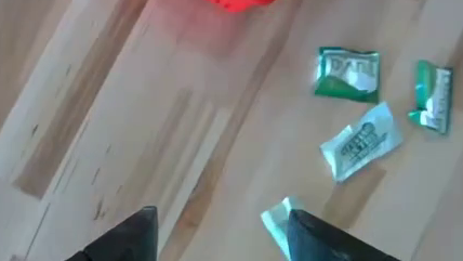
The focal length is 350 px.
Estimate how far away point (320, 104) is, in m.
0.256
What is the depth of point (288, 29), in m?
0.251
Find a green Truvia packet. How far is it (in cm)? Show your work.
Pixel: (348, 67)
Edge pixels: (345, 97), (351, 51)
Size in the image = sqrt((351 - 345)**2 + (97 - 51)**2) = 46 px
Physical size ~ 3.4 cm
Distance from the camera = focal length * physical size / size in the image = 350 * 3.4 / 46 = 25.9 cm
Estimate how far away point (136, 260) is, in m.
0.082
